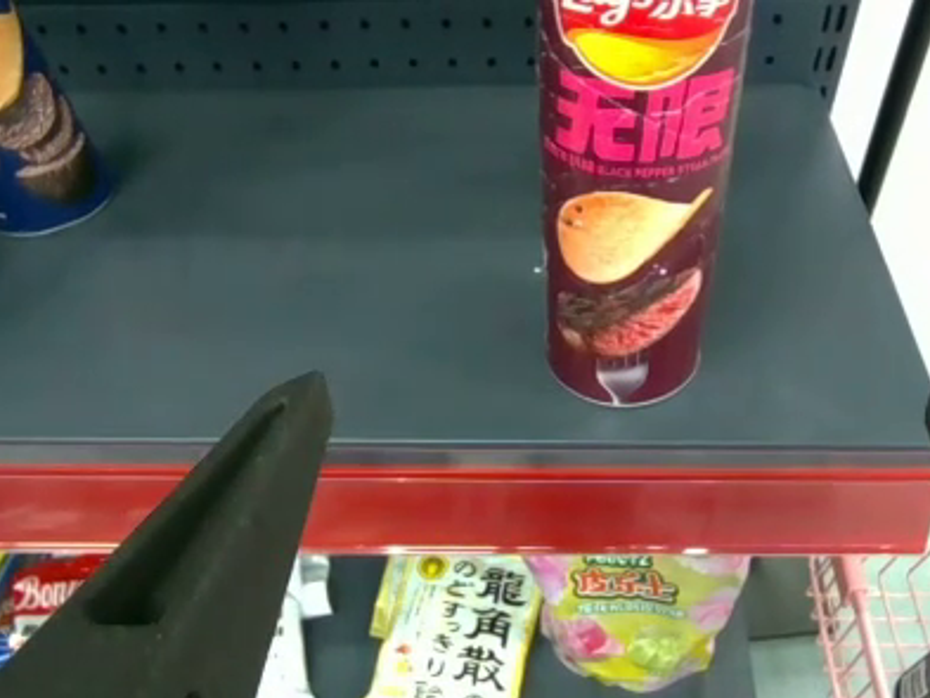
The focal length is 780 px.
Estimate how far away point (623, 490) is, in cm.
30.2
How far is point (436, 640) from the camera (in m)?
0.67
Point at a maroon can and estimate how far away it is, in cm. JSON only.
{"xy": [644, 57], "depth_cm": 20.1}
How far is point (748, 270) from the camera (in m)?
0.37
